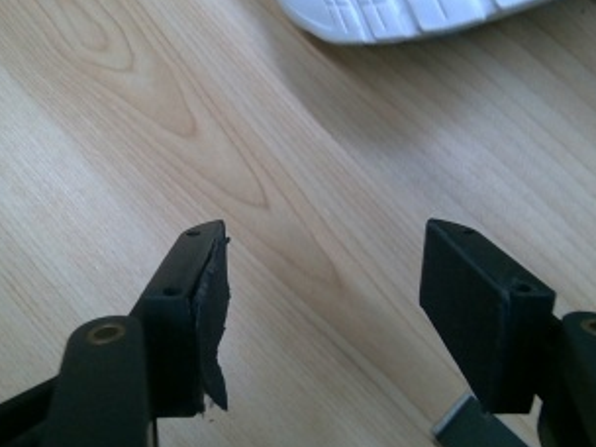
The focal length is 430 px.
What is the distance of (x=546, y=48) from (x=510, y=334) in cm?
14.8

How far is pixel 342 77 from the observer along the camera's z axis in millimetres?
168

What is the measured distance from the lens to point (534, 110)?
0.551 ft

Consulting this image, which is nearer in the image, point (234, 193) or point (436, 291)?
point (436, 291)

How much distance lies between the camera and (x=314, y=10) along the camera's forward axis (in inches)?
5.41

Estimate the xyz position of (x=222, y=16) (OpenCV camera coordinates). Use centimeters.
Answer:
(-3.0, -8.3, 16.9)

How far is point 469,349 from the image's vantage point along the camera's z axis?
82 millimetres

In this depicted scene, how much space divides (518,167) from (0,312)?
0.665 feet

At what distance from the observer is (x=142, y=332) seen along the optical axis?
0.220ft

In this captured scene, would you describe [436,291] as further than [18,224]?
No

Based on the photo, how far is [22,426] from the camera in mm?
61

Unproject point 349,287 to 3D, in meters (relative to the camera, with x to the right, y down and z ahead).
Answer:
(0.019, 0.024, 0.158)

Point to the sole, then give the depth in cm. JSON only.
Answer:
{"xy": [424, 8], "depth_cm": 11.8}

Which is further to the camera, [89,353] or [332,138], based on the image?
[332,138]

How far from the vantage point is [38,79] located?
16.4 centimetres

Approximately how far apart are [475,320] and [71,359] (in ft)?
0.223

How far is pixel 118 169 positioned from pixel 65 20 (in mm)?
66

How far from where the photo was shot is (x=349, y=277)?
6.25 inches
